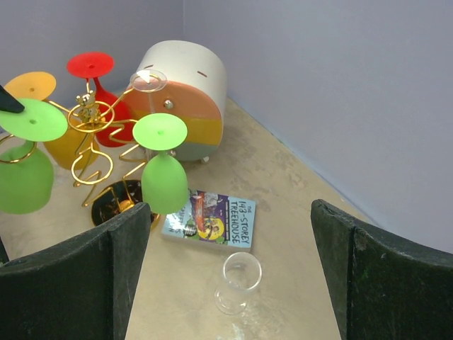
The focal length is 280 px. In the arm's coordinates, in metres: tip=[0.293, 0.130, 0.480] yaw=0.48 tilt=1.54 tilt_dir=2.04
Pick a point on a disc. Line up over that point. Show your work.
Disc: at (159, 131)
Spot straight below the gripper: (203, 330)
Offset right in the image ≈ -0.083 m
Offset up in the image ≈ 0.211 m
Image right, in the arm's axes = (cos(yaw), sin(yaw)) = (cos(0.48), sin(0.48)) = (0.887, 0.462)
Image up, in the arm's axes = (-sin(yaw), cos(yaw)) = (-0.462, 0.887)
Move = offset right * image right + offset up * image up = -0.083 * (0.887, 0.462) + 0.211 * (-0.462, 0.887) = (-0.171, 0.149) m
Target = tip + move = (0.293, 0.130) + (-0.171, 0.149) = (0.122, 0.279) m
Length of the move = sqrt((-0.171)^2 + 0.149^2) = 0.227 m
Lined up before the move (within 0.02 m)? 0.227 >= 0.02, so no
